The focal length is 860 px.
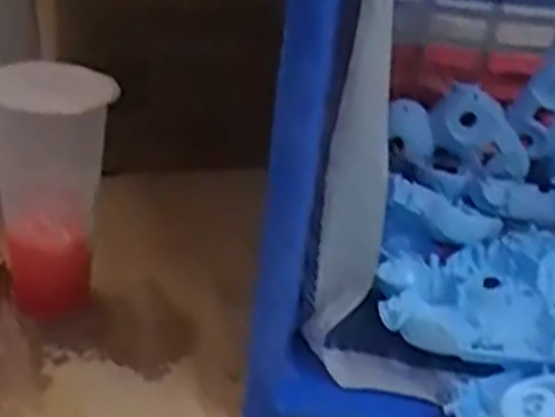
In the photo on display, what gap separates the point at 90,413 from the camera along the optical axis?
566 millimetres

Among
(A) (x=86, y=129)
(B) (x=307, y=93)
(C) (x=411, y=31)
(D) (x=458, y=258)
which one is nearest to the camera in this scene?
(B) (x=307, y=93)

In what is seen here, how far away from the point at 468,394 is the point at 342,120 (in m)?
0.20

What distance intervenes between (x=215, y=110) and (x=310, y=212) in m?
0.39

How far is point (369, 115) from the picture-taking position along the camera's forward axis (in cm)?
53.8

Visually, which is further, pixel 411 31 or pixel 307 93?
pixel 411 31

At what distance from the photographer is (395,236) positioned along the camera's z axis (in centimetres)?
73.7

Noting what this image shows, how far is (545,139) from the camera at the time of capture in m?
0.86

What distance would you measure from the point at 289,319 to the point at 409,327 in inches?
3.23

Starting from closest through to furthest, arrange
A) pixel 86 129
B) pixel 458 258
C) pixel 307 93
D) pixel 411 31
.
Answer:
1. pixel 307 93
2. pixel 86 129
3. pixel 458 258
4. pixel 411 31

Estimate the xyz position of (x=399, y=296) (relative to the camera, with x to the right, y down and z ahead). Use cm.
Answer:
(8.5, 6.1, 60.3)

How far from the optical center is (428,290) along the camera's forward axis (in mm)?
649

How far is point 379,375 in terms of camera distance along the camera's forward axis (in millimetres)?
607

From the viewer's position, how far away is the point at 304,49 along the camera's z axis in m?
0.46

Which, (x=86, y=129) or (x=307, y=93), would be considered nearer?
(x=307, y=93)

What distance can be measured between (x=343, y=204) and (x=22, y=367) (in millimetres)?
252

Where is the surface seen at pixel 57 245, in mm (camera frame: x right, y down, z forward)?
(-160, 27, 620)

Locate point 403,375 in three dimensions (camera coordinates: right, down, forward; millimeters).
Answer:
(89, 118, 610)

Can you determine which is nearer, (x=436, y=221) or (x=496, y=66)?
(x=436, y=221)

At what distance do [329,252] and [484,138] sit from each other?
0.32 meters

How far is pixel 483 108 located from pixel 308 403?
1.292 ft

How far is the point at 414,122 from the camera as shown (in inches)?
33.82

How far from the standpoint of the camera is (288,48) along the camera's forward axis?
453mm
